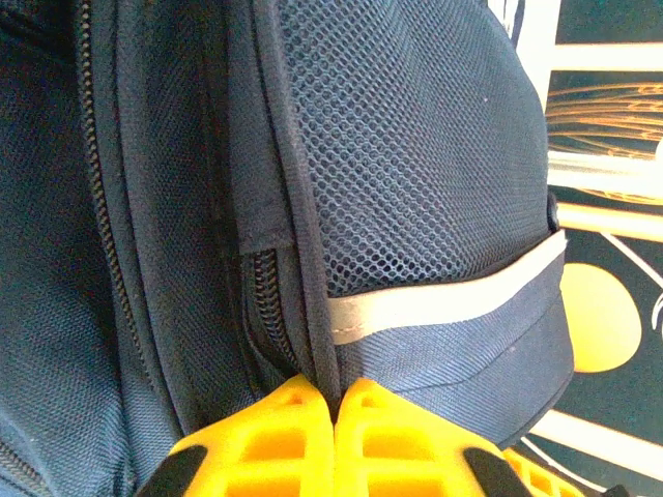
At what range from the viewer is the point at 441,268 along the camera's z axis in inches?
3.97

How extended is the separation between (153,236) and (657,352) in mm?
769

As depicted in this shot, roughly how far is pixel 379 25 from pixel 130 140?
0.061 meters

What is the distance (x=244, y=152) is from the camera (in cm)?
8.4

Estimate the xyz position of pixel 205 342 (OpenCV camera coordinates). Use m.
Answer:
(-0.031, 0.023, 0.101)

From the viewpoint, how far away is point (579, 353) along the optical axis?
651 millimetres

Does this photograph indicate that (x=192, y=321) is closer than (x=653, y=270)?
Yes

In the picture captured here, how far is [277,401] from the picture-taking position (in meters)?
0.079

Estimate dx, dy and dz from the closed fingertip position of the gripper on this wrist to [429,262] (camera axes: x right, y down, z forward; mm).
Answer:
(23, -31, 5)

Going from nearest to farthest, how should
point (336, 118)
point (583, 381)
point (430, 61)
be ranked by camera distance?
1. point (336, 118)
2. point (430, 61)
3. point (583, 381)

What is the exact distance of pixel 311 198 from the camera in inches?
3.11

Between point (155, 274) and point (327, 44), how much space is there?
0.062 m

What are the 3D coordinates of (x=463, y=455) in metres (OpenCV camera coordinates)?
(0.020, 0.031, 0.061)

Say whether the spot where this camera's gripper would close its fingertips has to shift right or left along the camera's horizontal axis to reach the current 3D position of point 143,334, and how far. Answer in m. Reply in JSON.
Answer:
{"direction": "left", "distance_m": 0.046}

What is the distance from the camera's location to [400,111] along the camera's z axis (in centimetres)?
9.4

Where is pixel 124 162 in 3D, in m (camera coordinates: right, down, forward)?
(-0.043, -0.019, 0.086)

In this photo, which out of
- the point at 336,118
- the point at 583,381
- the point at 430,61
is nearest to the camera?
the point at 336,118

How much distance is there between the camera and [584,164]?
714 mm

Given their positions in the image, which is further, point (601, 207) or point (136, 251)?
point (601, 207)

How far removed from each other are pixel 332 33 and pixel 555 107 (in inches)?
25.95

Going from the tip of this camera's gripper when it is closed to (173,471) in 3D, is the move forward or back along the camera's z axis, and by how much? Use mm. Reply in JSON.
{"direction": "back", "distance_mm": 37}

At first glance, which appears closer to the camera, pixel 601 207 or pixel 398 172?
pixel 398 172

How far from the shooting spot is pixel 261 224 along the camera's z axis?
8.5cm

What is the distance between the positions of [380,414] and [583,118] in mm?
705

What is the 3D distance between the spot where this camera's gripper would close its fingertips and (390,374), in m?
0.015

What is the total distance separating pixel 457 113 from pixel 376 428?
86 mm

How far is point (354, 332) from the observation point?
0.294 ft
